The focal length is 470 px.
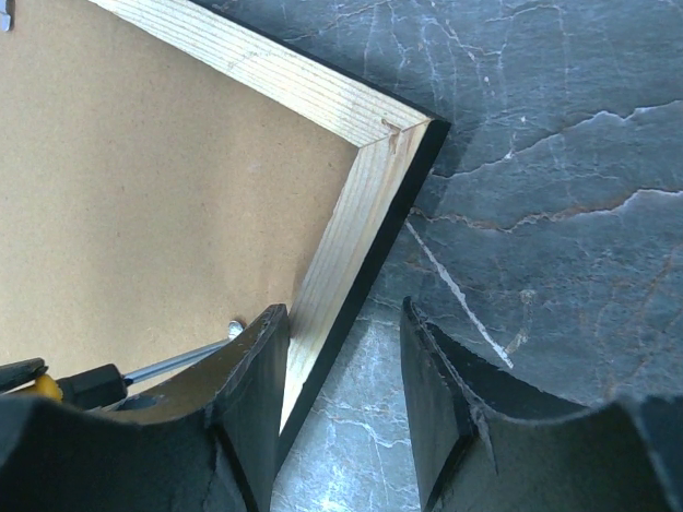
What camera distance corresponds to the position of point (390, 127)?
4.89 inches

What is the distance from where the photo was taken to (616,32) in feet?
0.371

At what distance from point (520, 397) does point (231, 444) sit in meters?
0.045

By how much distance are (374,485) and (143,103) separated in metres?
0.167

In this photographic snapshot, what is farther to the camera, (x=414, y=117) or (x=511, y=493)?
(x=414, y=117)

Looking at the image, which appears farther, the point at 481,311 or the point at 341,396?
the point at 341,396

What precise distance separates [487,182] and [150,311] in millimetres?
145

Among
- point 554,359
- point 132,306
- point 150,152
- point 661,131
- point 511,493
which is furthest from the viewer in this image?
point 132,306

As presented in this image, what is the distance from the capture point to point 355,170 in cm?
13.2

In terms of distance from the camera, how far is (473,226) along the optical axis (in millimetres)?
138

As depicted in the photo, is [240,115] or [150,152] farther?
[150,152]

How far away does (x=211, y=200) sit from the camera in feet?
0.563

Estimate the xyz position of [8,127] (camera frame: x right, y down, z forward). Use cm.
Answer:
(-16.0, -6.2, 22.8)

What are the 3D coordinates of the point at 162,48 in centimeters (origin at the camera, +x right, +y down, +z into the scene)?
(-6.4, -7.5, 17.0)

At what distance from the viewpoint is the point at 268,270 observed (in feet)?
0.540

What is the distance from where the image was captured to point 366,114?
12.7 centimetres

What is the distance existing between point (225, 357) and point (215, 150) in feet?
0.304

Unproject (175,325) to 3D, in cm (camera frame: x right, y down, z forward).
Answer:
(-6.8, 2.8, 19.3)

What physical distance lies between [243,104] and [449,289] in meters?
0.091

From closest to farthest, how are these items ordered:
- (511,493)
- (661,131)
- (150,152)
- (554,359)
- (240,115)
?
1. (511,493)
2. (661,131)
3. (554,359)
4. (240,115)
5. (150,152)

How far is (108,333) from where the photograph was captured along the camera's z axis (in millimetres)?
216

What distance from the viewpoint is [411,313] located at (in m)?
0.128

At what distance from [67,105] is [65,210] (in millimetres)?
46
